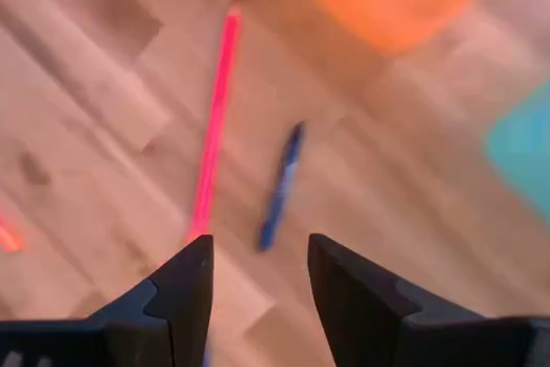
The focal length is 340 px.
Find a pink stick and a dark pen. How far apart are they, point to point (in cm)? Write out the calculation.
Pink stick: pixel (231, 27), depth ≈ 23.6 cm
Dark pen: pixel (292, 147), depth ≈ 23.0 cm
Offset in the image plane ≈ 9.4 cm
Depth offset = 23.6 - 23.0 = 0.6 cm
Total distance = √(offset in the image plane² + depth offset²) = √(9.4² + 0.6²) = 9.4 cm
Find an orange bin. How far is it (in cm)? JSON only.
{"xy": [395, 24], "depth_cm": 21.6}
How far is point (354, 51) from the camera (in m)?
0.222
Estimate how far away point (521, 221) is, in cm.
20.8
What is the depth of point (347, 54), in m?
0.222
